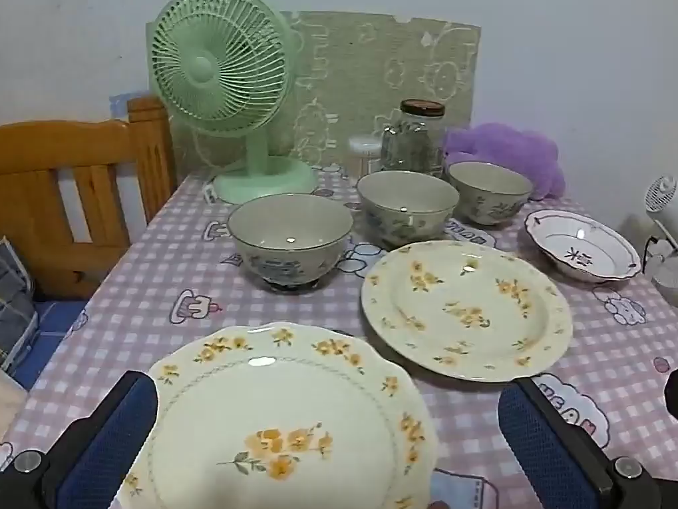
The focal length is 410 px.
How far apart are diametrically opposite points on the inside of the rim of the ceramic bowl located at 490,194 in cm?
11.2
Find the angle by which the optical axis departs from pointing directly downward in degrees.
58
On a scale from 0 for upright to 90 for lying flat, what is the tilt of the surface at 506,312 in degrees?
79
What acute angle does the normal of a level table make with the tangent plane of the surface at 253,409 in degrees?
82
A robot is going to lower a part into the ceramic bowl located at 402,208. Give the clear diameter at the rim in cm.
11.4
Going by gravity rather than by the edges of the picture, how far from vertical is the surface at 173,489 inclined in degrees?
71
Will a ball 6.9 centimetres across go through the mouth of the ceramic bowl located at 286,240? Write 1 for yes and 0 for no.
1
